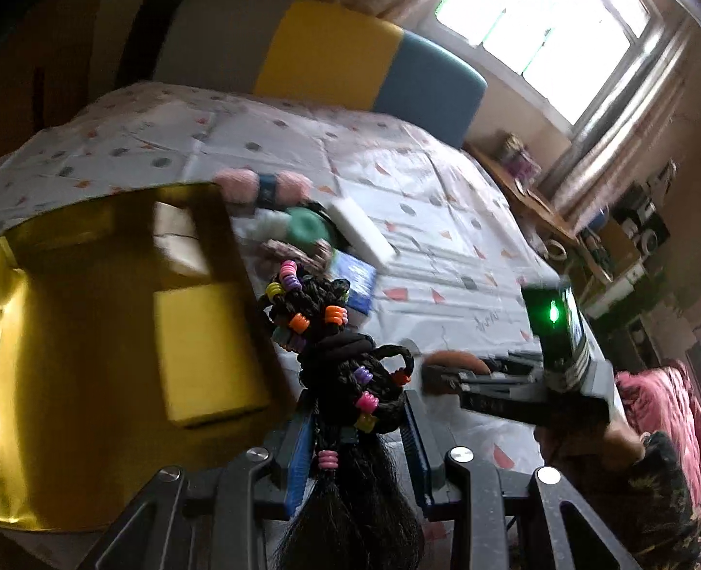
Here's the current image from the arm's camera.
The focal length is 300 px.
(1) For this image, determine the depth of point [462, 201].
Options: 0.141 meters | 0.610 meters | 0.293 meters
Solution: 0.610 meters
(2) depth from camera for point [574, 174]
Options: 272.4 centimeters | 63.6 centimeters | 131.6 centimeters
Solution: 131.6 centimeters
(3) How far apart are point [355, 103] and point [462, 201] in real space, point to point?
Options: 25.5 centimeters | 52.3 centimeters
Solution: 52.3 centimeters
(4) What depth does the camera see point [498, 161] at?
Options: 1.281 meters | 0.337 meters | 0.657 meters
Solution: 1.281 meters
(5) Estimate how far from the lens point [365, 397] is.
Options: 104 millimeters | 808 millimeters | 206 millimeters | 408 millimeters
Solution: 104 millimeters
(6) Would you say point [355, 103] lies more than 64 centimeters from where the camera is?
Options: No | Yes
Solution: Yes
